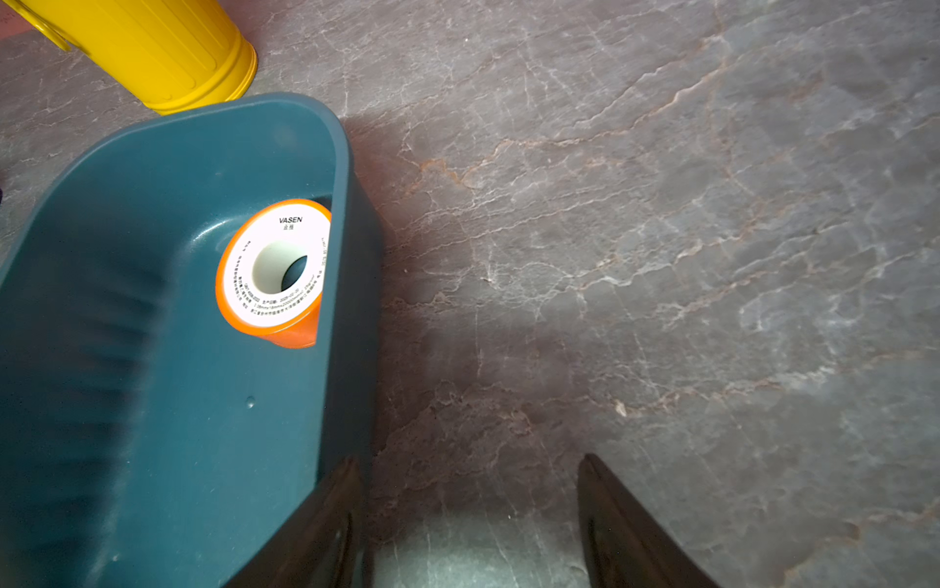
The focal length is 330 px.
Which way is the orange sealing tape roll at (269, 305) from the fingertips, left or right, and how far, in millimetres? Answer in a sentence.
In the left-right direction, the orange sealing tape roll at (269, 305) is displaced from the claw by 94 millimetres to the left.

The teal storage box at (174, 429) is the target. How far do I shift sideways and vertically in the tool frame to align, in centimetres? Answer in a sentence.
To center the teal storage box at (174, 429) on the tool axis, the gripper moves 15.3 centimetres to the left and 5.1 centimetres down.

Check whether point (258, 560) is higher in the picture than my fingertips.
No.

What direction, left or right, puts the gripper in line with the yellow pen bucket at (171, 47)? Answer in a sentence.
Relative to the end effector, the yellow pen bucket at (171, 47) falls on the left.

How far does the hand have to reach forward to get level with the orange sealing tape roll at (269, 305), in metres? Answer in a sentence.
The orange sealing tape roll at (269, 305) lies ahead of the gripper tips, along the gripper axis, by 0.075 metres.

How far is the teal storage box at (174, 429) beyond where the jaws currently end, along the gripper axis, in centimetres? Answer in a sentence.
Counting only the direction the gripper points, the teal storage box at (174, 429) is ahead of the jaw tips by 6.0 centimetres.

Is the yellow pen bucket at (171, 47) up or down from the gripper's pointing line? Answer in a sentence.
In the gripper's own frame, the vertical direction toward the yellow pen bucket at (171, 47) is up.

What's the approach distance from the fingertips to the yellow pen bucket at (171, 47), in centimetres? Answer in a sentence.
The forward distance from the fingertips along the gripper's axis to the yellow pen bucket at (171, 47) is 20.0 centimetres.

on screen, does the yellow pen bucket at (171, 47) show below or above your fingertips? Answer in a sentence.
The yellow pen bucket at (171, 47) appears above the fingertips in the picture.

